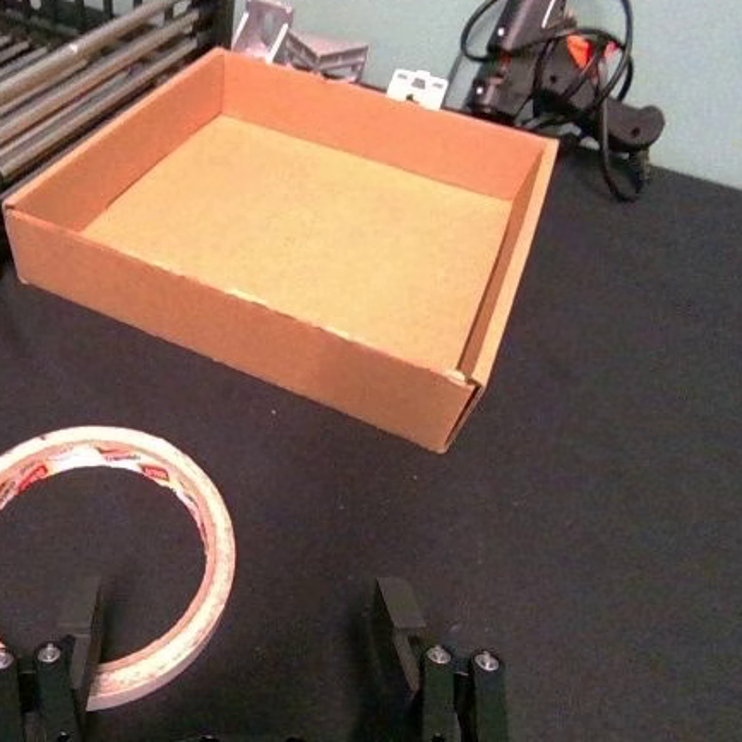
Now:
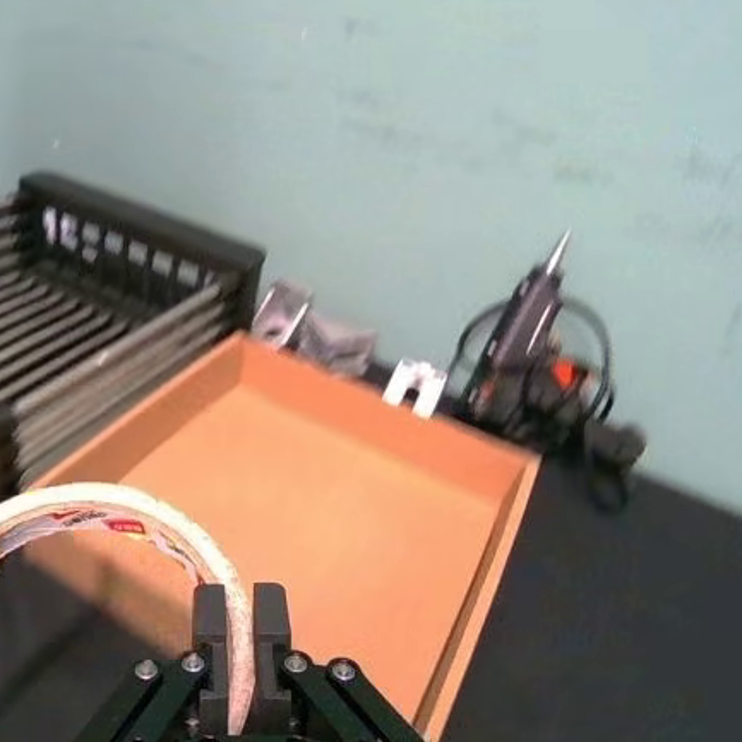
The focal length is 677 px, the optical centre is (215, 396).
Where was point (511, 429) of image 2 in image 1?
[522, 123]
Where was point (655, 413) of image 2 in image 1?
[674, 94]
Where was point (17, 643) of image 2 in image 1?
[28, 357]
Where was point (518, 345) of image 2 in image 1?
[532, 19]
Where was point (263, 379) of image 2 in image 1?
[251, 98]
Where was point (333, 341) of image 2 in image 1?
[321, 57]
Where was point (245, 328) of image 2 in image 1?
[225, 47]
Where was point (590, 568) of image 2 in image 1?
[610, 250]
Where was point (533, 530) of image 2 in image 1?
[550, 222]
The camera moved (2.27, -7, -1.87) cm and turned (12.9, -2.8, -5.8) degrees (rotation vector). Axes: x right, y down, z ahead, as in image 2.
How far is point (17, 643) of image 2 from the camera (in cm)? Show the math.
Match in image 1: (28, 357)
Lens distortion: small
Corrected for the turn = (28, 357) rotated by (-12.9, 2.8, 5.8) degrees = (59, 493)
Parallax in y = 493 - 643 = -150 px
Pixels from centre = 493 - 396 = 97 px
Depth = (focal length * move down - pixels from centre * move ahead) / parallax = (677 * (-7) - 97 * (-1.87)) / (-150) = (-4739 - (-181.39)) / (-150) = -4557.61 / (-150) = 30.4 cm
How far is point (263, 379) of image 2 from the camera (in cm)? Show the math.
Match in image 1: (251, 98)
Lens distortion: small
Corrected for the turn = (251, 98) rotated by (-12.9, 2.8, 5.8) degrees = (301, 271)
Parallax in y = 271 - 379 = -108 px
Pixels from centre = 271 - 396 = -125 px
Depth = (focal length * move down - pixels from centre * move ahead) / parallax = (677 * (-7) - (-125) * (-1.87)) / (-108) = (-4739 - 233.75) / (-108) = -4972.75 / (-108) = 46.0 cm
